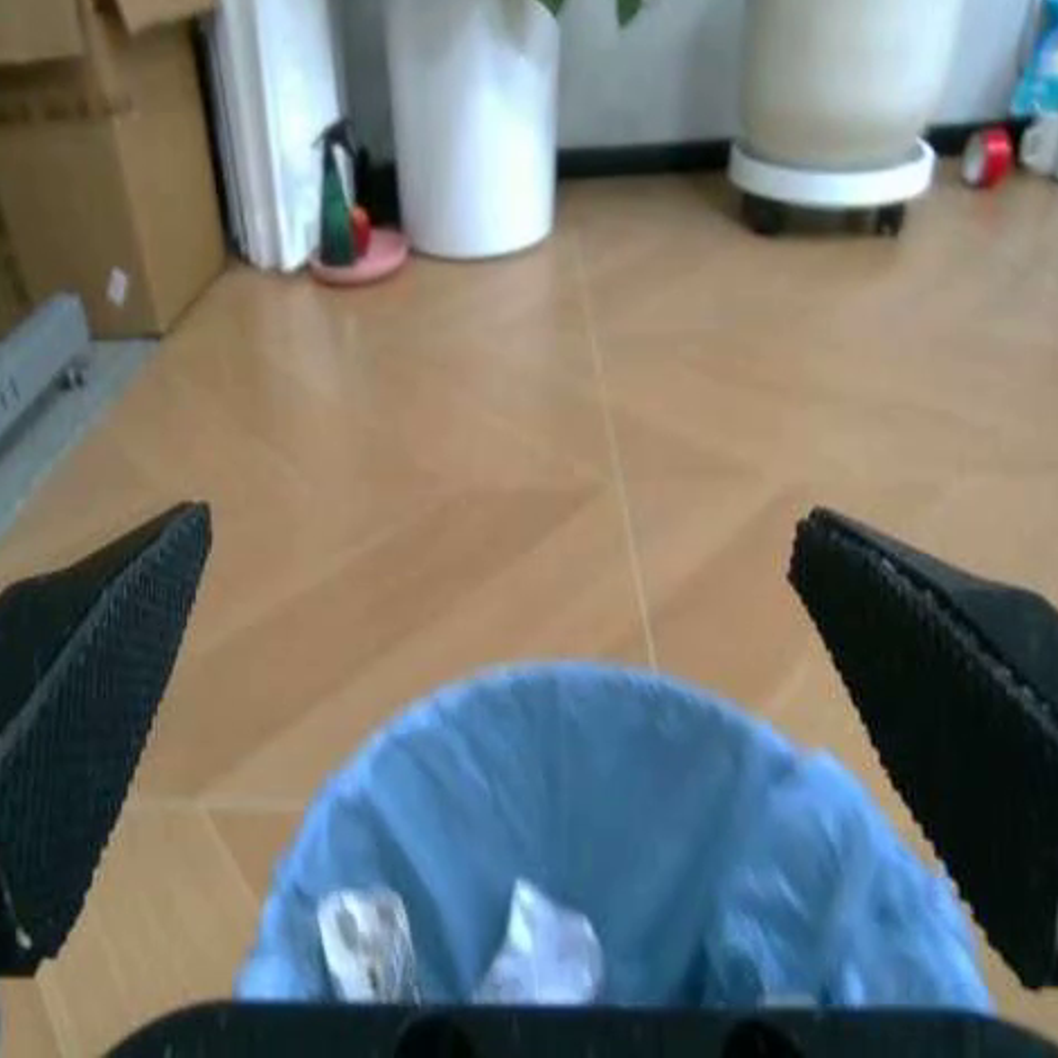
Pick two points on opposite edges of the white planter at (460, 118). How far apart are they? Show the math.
True size ~ 33.0 cm
Edges: (395, 118), (554, 118)
Size in pixels = 554 - 395 = 159 px
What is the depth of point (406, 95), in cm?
147.6
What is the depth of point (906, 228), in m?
1.514
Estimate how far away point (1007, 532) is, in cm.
80.7
